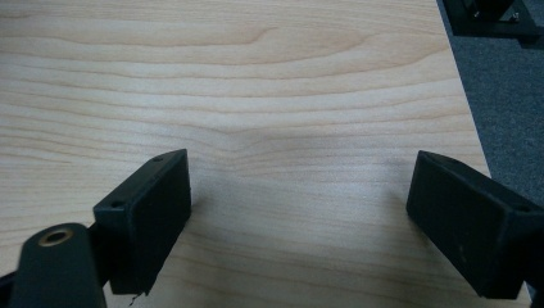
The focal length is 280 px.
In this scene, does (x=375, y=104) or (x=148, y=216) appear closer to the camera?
(x=148, y=216)

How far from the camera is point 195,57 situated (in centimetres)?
13.8

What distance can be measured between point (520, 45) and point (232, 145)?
4.560 feet

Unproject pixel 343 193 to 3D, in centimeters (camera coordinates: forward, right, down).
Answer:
(10.4, 2.7, 1.5)

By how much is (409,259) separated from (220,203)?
0.068 meters

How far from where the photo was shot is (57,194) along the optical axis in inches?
4.13

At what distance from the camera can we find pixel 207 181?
0.107m

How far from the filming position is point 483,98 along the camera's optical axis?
36.70 inches

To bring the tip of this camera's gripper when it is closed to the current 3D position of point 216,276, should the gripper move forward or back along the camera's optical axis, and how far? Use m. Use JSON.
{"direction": "back", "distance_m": 0.021}

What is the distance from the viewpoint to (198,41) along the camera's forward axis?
0.143 m

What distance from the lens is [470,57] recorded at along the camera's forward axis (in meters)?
1.017

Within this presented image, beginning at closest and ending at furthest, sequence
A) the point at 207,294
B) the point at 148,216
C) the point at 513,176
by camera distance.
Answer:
1. the point at 148,216
2. the point at 207,294
3. the point at 513,176

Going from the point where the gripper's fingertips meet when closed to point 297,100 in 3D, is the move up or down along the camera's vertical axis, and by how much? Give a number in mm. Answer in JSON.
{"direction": "up", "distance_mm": 30}

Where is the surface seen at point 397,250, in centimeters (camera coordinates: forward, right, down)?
(9.4, 4.3, 3.3)

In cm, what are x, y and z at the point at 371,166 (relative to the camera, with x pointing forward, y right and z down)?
(10.9, 3.9, 0.5)

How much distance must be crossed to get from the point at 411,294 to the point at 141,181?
0.088 meters

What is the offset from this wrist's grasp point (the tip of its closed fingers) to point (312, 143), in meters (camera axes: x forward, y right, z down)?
(0.002, 0.008, -0.011)

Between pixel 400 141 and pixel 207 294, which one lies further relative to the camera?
pixel 400 141

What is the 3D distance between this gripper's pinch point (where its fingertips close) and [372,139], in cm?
3.5

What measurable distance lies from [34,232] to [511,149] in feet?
3.632

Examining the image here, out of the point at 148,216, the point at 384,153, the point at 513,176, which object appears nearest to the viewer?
the point at 148,216

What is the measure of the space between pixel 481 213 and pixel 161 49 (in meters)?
0.145

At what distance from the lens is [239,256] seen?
0.310ft

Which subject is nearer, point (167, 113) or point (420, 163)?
point (420, 163)

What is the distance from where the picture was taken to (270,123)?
0.390 ft

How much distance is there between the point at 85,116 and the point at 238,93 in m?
0.068

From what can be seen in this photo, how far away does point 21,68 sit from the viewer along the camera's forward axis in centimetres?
13.5
